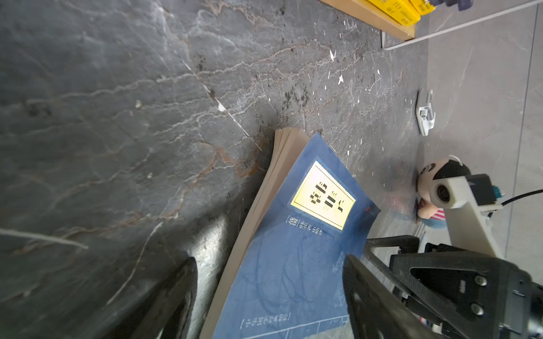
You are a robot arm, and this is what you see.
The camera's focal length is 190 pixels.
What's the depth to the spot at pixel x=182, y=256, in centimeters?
9 centimeters, roughly.
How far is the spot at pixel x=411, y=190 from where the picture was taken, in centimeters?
Estimated at 46 centimeters.
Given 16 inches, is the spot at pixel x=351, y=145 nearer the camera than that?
Yes.
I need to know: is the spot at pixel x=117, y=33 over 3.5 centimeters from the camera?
Yes.
